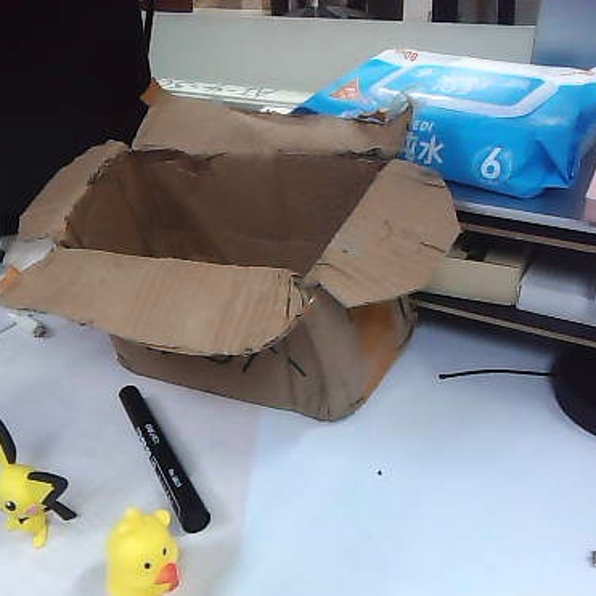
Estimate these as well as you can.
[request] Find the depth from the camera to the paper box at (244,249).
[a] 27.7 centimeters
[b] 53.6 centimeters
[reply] b
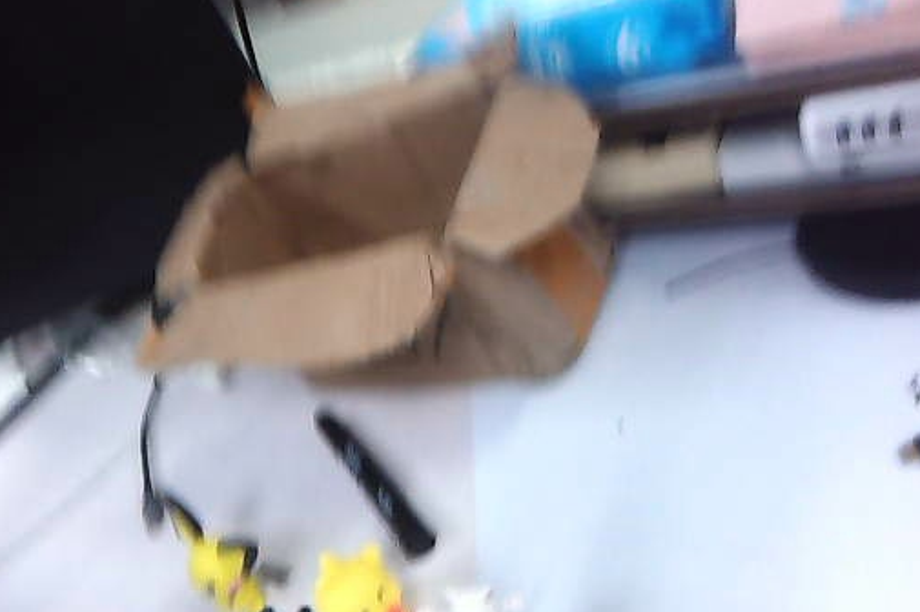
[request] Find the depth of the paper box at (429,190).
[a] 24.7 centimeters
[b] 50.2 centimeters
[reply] b
